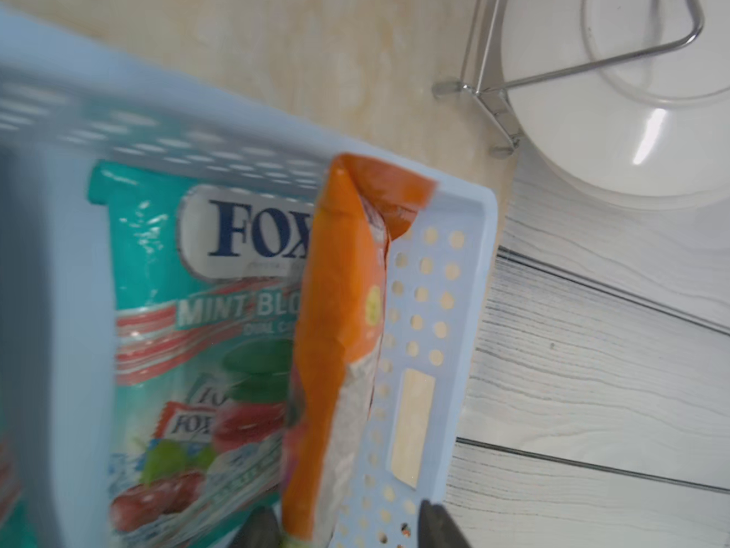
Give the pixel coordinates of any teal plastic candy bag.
(193, 350)
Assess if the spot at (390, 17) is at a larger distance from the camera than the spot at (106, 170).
Yes
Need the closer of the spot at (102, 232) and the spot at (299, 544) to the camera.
The spot at (299, 544)
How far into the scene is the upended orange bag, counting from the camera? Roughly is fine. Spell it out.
Eight centimetres
